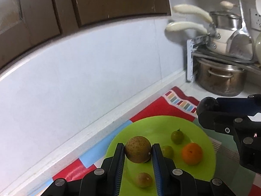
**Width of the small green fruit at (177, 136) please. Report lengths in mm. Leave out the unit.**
28

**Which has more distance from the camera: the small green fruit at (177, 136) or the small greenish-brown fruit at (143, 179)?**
small green fruit

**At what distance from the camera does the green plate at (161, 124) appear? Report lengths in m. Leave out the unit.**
0.308

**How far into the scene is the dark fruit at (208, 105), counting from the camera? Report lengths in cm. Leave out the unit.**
11.9

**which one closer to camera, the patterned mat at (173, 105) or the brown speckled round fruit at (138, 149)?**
brown speckled round fruit

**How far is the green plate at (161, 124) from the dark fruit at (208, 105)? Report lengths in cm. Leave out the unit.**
19.3

